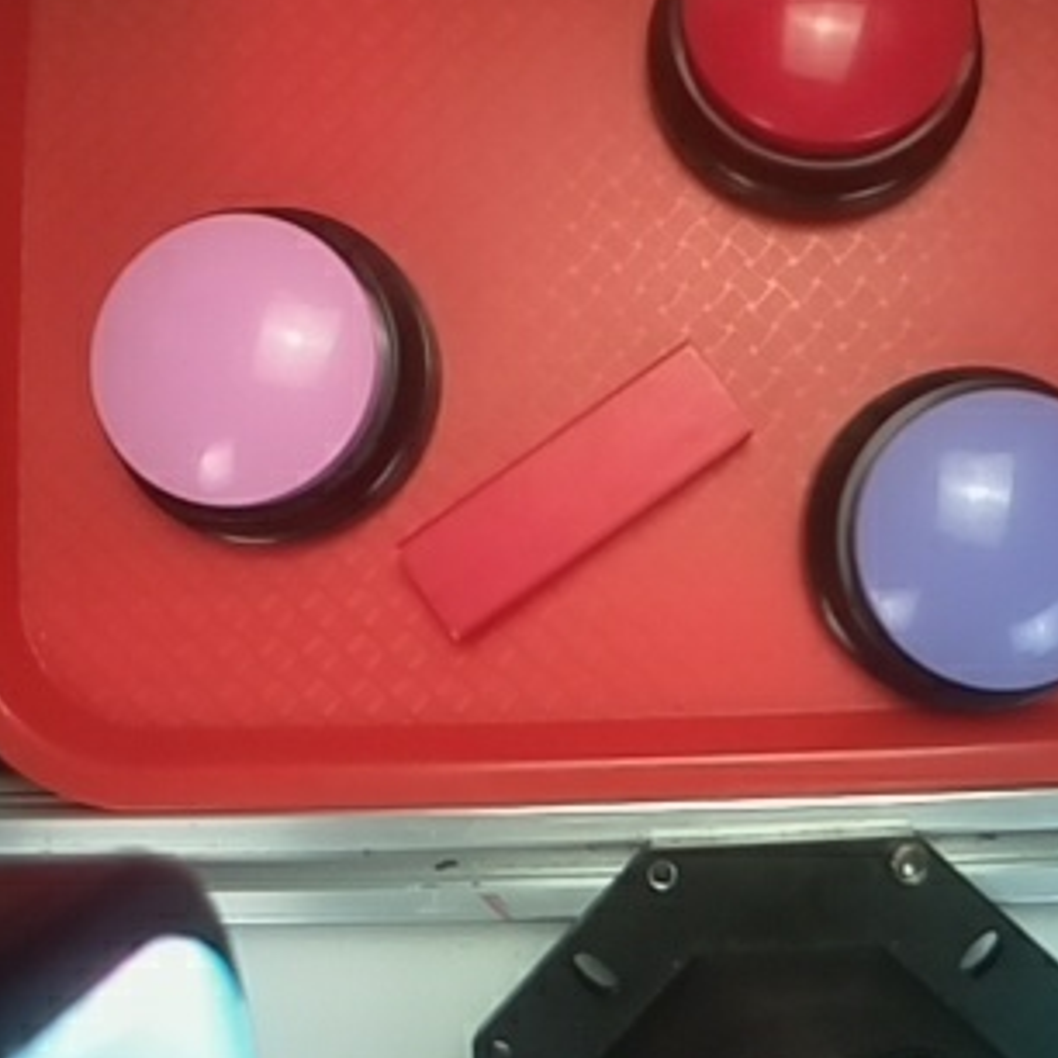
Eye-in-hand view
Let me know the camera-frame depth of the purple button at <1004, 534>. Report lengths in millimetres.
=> The depth is 265 millimetres.
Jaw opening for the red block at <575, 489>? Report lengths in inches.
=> I'd put it at 1.1 inches.
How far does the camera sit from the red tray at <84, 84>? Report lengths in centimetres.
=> It's 31.1 centimetres away.
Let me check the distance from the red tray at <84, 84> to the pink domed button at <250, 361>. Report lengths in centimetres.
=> Around 11.4 centimetres.
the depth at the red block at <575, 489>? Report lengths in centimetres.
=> Maybe 29.1 centimetres.
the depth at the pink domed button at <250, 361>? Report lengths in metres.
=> The pink domed button at <250, 361> sits about 0.269 metres away.
